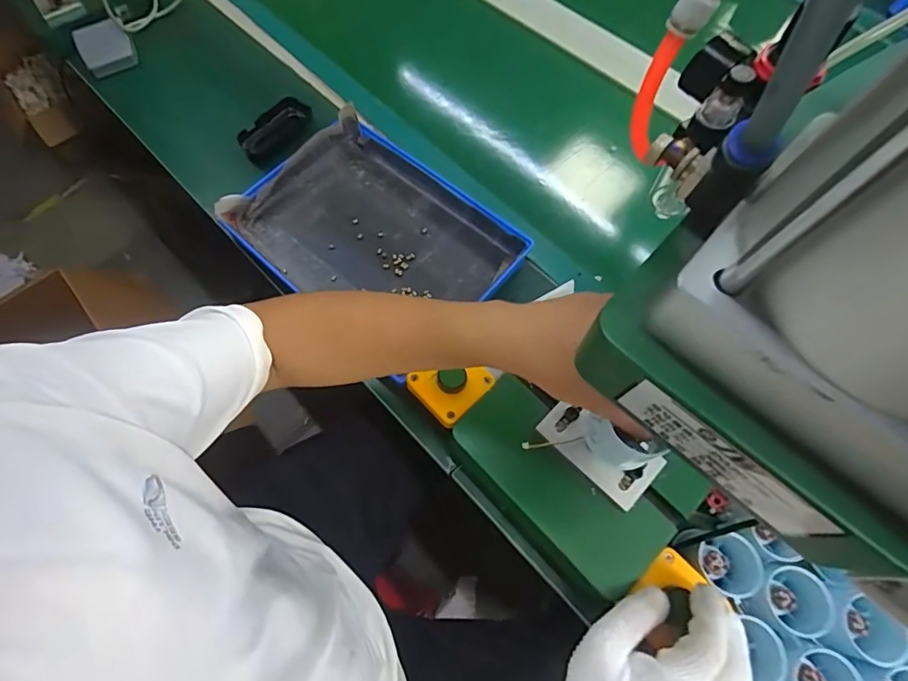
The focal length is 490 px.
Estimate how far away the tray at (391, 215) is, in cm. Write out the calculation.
Edges: (293, 152), (487, 299)
Actual size ≈ 29.8 cm
Apparent size = √((487 − 293)² + (299 − 152)²) = 243 px
Depth = focal length × actual size / apparent size = 490 × 29.8 / 243 = 60.1 cm
